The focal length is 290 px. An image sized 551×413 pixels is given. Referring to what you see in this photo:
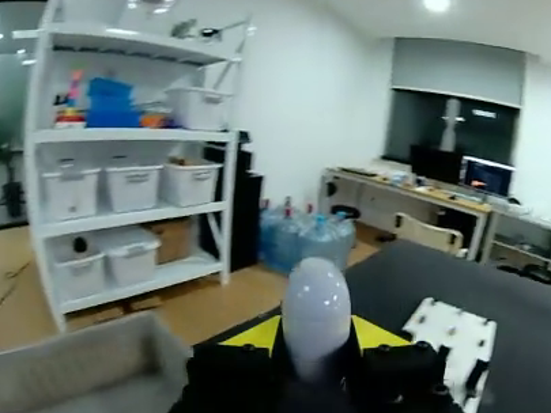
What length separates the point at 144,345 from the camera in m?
0.280

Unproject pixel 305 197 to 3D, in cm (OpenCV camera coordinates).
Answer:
(29.8, -8.9, 285.1)

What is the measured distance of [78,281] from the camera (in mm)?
1180

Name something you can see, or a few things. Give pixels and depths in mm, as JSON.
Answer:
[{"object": "case", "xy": [316, 311], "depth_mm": 91}]

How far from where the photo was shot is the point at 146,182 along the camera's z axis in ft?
4.463

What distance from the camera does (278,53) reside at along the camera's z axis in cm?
216.1

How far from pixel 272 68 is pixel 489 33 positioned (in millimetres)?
2163

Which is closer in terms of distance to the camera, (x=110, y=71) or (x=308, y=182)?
(x=110, y=71)

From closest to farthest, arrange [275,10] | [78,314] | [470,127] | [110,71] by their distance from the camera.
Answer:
[78,314] < [110,71] < [275,10] < [470,127]

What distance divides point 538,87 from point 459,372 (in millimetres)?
3155

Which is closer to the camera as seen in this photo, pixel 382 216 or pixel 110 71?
pixel 110 71

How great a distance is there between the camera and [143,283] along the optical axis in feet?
4.847

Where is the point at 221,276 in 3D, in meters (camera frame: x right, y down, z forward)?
(-0.377, 0.471, 1.889)

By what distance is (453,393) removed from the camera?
0.843 feet

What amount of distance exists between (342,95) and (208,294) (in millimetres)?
2358

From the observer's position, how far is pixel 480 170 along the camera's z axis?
2.218 m

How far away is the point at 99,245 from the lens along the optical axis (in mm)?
1327

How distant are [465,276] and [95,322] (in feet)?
5.417
